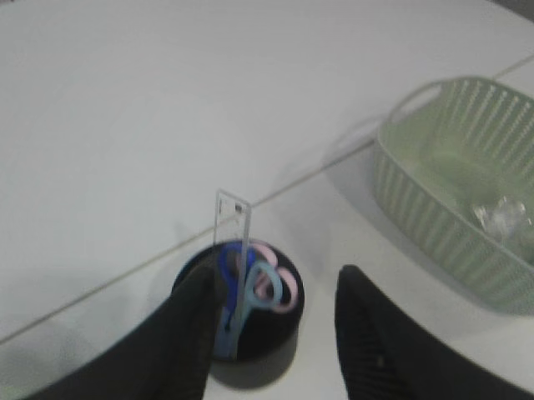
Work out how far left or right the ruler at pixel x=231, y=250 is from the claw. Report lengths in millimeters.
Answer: left: 26 millimeters
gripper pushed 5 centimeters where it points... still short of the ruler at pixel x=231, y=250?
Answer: yes
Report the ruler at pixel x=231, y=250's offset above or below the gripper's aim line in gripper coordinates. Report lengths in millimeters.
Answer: down: 58 millimeters
